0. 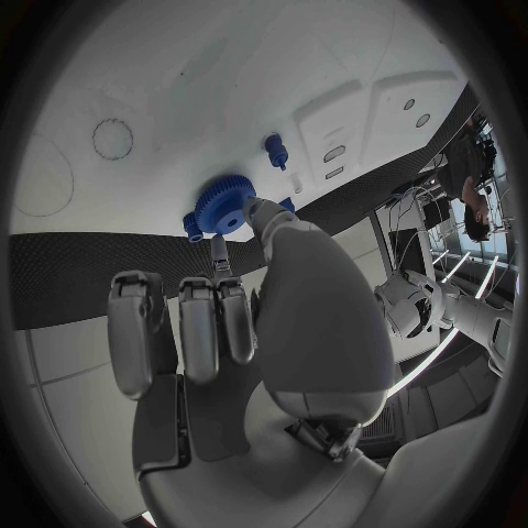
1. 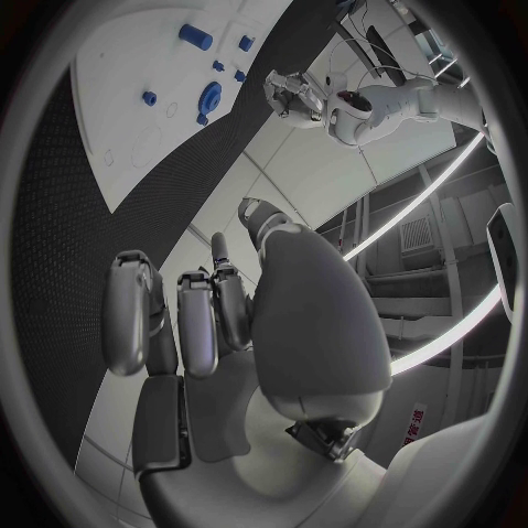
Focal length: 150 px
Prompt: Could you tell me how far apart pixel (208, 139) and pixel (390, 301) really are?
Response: About 2558 millimeters

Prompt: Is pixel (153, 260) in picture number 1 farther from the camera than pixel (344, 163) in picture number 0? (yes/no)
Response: Yes

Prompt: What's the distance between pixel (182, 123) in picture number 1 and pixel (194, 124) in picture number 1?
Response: About 48 millimeters

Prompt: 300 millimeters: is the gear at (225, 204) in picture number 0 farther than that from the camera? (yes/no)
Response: No

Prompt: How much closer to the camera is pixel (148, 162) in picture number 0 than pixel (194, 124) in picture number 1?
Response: 180 millimeters

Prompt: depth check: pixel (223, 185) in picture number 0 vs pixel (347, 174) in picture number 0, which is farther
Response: Pixel (347, 174) in picture number 0

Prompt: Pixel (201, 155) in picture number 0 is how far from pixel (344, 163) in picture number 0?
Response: About 156 millimeters

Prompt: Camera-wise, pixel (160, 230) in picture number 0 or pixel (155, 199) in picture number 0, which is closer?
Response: Pixel (155, 199) in picture number 0

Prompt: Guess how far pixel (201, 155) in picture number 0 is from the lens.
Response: About 89 millimeters

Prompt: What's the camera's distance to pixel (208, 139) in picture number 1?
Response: About 381 millimeters

